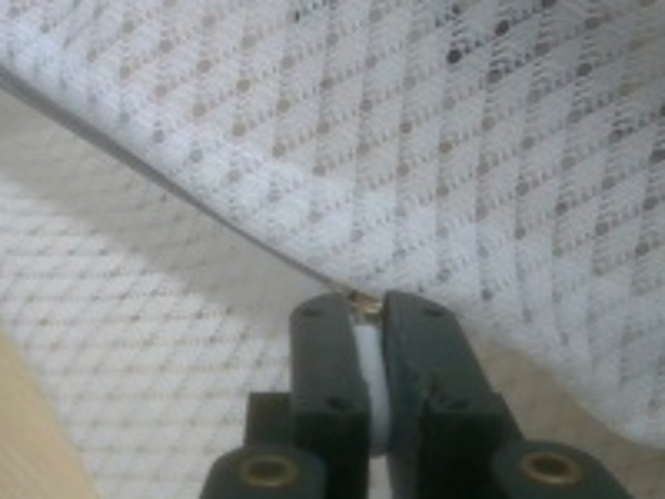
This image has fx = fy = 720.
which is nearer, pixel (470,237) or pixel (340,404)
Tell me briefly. It looks like pixel (340,404) is nearer.
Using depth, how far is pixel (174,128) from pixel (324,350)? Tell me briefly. approx 66 millimeters
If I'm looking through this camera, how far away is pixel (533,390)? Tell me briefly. I'd say 156 millimeters.
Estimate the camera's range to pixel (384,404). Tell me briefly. I'd estimate 90 millimeters.
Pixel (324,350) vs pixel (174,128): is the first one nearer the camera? yes
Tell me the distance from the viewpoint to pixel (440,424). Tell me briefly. It's 73 millimeters away.
